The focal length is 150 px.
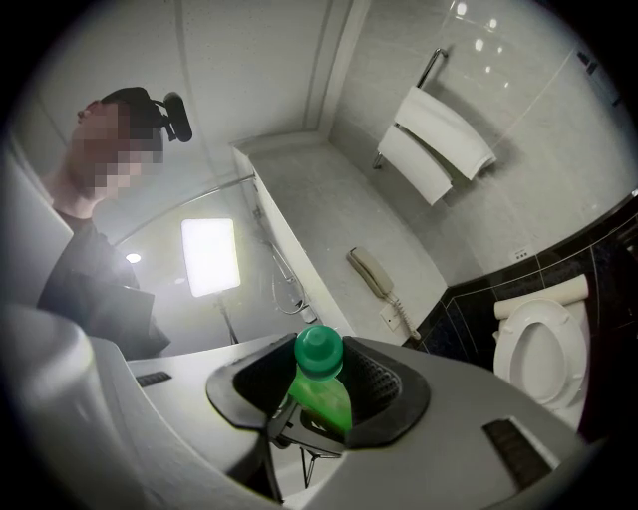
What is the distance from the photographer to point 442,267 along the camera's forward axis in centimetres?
66.6

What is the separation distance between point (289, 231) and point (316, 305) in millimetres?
434

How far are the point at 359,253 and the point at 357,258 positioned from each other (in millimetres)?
21

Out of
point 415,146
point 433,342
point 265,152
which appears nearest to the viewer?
point 415,146

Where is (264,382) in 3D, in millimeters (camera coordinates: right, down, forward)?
(-30, 66, 62)

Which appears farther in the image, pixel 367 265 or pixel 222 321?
pixel 222 321

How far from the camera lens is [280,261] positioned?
1060mm

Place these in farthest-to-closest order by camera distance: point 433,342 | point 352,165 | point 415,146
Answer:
1. point 352,165
2. point 433,342
3. point 415,146

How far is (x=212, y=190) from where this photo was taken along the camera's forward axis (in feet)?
2.183

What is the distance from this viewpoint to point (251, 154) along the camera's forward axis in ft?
2.450

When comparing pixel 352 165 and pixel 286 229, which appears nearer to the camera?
pixel 286 229

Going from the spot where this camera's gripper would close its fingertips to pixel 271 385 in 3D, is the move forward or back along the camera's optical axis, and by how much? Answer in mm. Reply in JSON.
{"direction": "back", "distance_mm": 40}

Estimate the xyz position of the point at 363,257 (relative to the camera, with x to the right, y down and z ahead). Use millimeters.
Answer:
(154, 6, 550)

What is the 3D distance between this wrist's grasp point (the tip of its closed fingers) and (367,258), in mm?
478

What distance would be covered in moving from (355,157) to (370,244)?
1.956 feet

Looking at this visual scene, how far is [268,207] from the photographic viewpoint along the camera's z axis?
31.13 inches

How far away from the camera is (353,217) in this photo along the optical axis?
2.283ft

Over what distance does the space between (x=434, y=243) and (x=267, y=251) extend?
108.1 cm

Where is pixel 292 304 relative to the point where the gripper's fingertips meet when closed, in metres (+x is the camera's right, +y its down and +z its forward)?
(-0.194, 0.277, 0.880)

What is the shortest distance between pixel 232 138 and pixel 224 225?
19.81 inches

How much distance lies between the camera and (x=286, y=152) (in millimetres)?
807

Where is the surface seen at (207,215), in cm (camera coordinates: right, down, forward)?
(-88.6, -31.3, 98.2)

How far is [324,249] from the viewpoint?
1.969ft

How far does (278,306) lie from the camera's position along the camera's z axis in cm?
96.6

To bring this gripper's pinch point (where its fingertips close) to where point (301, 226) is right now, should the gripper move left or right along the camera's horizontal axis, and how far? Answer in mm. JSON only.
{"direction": "left", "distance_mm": 79}

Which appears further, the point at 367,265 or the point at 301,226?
the point at 301,226

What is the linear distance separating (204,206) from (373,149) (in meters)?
1.173
